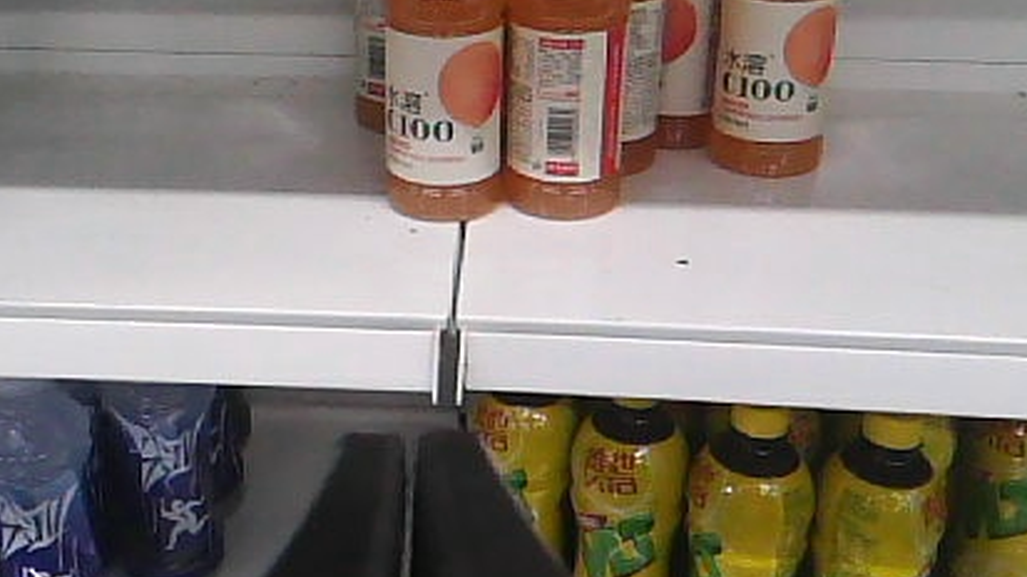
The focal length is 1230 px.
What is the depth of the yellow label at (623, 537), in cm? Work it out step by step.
Real size ≈ 5.3 cm
Opposite edges: (578, 532), (669, 543)
Apparent size = √((669 - 578)² + (543 - 532)²) = 92 px
Distance = focal length × real size / apparent size = 1230 × 5.3 / 92 = 70.9 cm
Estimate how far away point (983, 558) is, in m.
0.754
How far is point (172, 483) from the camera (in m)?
0.801
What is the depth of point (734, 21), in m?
0.691
